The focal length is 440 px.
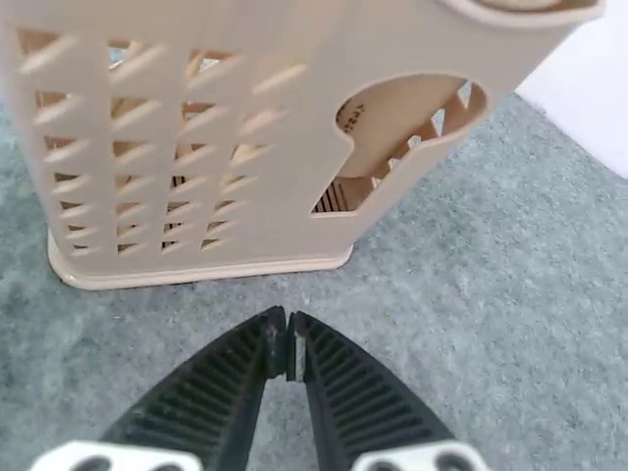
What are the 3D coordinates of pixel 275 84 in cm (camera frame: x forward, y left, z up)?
(10.2, 1.1, 3.5)

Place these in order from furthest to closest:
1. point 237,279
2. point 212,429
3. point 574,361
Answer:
point 574,361
point 237,279
point 212,429

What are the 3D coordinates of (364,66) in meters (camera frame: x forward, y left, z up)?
(0.103, -0.010, 0.040)

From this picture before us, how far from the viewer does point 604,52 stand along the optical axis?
1.109 feet

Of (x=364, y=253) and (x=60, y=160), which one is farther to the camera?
(x=364, y=253)

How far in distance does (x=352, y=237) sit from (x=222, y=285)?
64 mm

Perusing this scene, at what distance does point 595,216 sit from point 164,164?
31.2 cm

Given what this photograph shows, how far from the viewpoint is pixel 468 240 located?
266 mm

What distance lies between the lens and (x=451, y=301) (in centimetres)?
24.1

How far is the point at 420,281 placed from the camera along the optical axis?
0.241m

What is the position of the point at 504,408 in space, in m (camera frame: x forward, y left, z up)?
(0.223, -0.092, -0.086)

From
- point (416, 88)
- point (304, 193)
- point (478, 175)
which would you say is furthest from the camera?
point (478, 175)

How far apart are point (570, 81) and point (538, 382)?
0.251 meters

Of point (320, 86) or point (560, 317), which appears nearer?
point (320, 86)

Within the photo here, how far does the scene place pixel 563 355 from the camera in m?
0.251

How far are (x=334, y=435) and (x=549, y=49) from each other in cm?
10.7

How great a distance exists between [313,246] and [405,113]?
8.4 centimetres

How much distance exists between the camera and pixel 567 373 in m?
0.246

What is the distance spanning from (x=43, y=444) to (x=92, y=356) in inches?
1.30

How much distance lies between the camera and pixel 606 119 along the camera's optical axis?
36.2 centimetres

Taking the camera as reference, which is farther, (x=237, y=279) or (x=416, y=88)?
(x=237, y=279)

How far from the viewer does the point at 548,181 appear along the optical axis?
1.055 feet

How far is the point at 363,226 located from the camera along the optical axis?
0.638 ft
